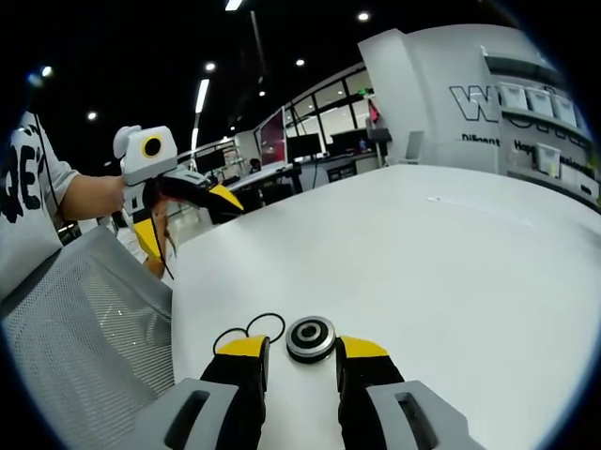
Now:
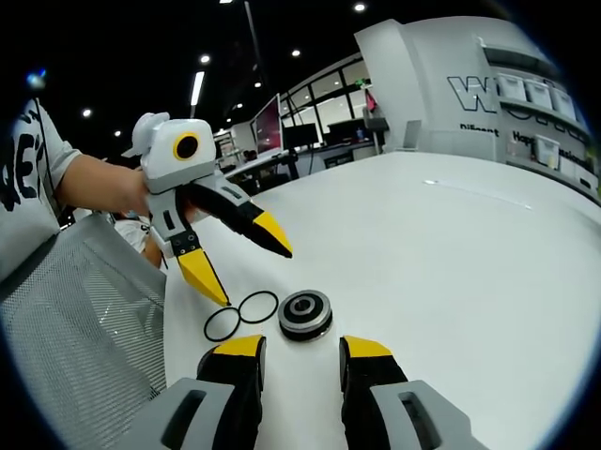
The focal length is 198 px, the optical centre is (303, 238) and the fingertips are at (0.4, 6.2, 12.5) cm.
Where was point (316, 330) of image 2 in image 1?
[321, 354]
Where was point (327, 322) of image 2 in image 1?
[331, 347]
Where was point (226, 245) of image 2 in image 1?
[232, 261]
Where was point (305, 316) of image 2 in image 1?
[311, 342]
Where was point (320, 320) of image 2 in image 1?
[325, 345]
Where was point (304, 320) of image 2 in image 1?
[310, 345]
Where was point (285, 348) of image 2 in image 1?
[292, 370]
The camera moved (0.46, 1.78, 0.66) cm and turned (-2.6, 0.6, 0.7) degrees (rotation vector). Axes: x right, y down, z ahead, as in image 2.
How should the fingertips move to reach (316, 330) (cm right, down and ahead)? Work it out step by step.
Match in image 1: (321, 354)
Lens distortion: too large to triangulate
Estimated depth ≈ 13.6 cm
Right of the camera ≈ 1.0 cm
Down from the camera ≈ 6.8 cm
From the fingertips = (right, down, depth) - fingertips = (1.0, 6.8, 13.6) - (0.4, 6.2, 12.5) = (0.6, 0.6, 1.1) cm
Between the fingers? maybe
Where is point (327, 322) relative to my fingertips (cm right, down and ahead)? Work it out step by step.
Match in image 1: (331, 347)
Lens distortion: too large to triangulate
Estimated depth ≈ 14.2 cm
Right of the camera ≈ 1.9 cm
Down from the camera ≈ 6.5 cm
From the fingertips = (right, down, depth) - fingertips = (1.9, 6.5, 14.2) - (0.4, 6.2, 12.5) = (1.5, 0.3, 1.7) cm
Between the fingers? no
